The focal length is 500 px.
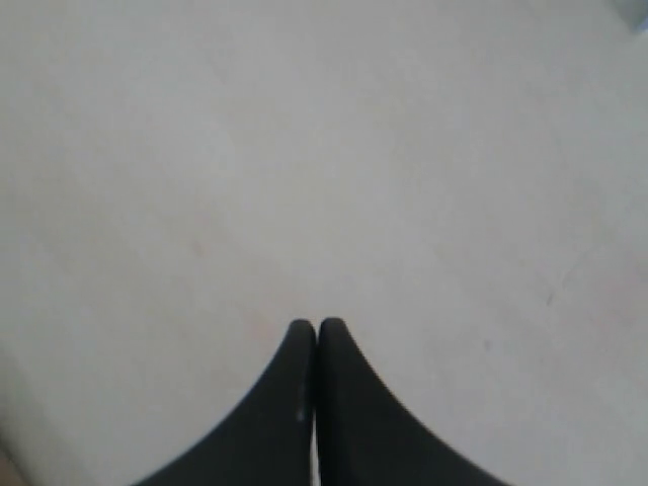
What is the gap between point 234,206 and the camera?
28.6 cm

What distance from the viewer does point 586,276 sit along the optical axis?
32.1cm

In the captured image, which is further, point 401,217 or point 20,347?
point 401,217

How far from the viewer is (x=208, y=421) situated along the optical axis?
268mm

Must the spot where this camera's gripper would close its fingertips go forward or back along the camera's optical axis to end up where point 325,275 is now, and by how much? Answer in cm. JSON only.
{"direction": "forward", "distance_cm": 17.1}

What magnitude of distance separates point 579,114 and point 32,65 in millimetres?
335

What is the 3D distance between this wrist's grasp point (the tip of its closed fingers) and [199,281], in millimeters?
171

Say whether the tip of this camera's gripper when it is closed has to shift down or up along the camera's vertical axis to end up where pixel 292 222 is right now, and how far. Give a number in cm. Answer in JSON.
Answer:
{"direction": "up", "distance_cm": 3.2}

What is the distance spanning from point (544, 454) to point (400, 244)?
0.149 meters

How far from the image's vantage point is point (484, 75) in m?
0.326

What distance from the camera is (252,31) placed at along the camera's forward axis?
300 millimetres

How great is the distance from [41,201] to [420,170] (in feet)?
0.709

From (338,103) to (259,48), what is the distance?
0.188 feet

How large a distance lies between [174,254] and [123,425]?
9.1 centimetres

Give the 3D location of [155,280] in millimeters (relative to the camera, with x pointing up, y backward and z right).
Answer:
(-32, -273, -91)

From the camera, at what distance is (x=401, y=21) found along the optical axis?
31.9 centimetres

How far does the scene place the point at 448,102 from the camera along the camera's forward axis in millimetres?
319

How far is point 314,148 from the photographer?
11.79 inches

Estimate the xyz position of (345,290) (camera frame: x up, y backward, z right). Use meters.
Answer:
(-0.039, -0.292, 0.014)

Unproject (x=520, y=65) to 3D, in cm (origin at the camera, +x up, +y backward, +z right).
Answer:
(10.4, -33.2, 13.1)

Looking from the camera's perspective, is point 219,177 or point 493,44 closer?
point 219,177

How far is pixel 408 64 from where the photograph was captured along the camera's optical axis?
0.317 meters

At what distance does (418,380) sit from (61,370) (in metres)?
0.194

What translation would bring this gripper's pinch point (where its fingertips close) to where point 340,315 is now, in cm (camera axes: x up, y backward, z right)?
(-2.2, -16.9, 1.1)
